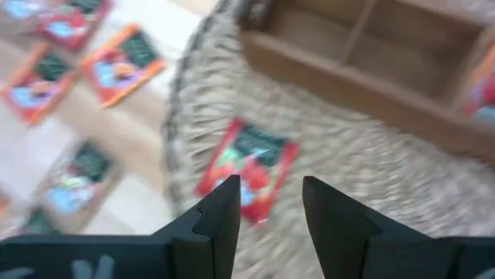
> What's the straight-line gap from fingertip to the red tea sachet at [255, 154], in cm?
About 11 cm
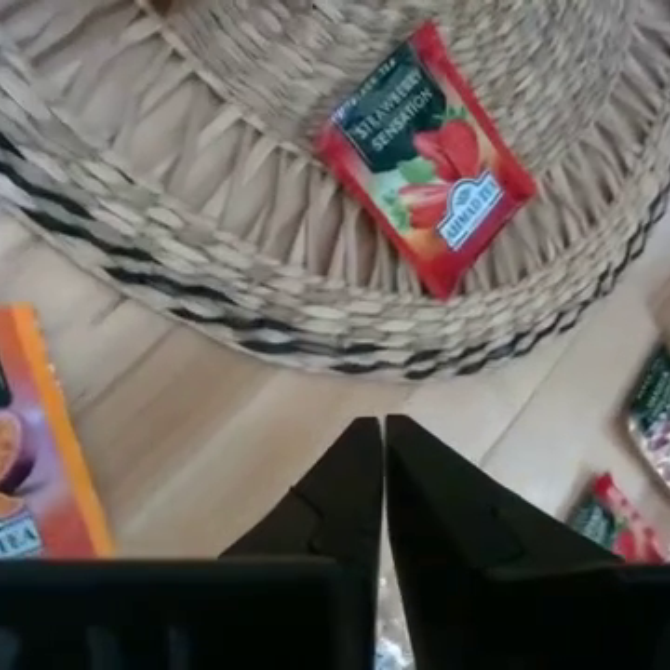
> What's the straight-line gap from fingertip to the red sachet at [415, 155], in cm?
About 13 cm
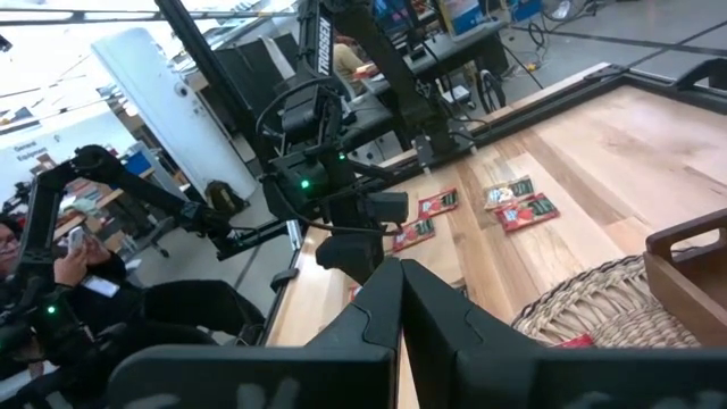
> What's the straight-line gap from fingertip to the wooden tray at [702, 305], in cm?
About 28 cm
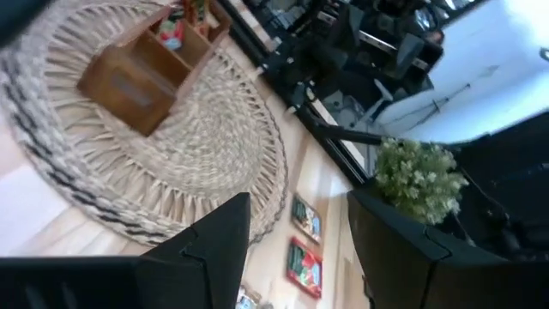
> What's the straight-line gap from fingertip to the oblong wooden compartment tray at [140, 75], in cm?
About 22 cm
